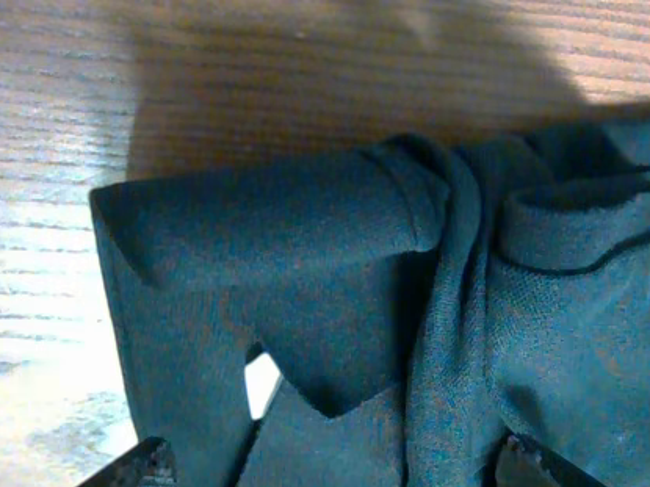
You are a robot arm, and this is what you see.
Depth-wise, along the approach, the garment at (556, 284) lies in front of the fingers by 5 cm.
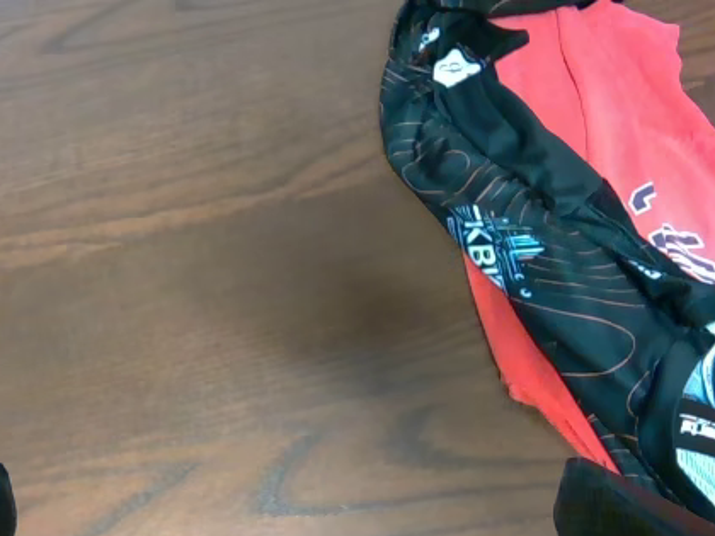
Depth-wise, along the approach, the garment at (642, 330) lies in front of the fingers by 21 cm.
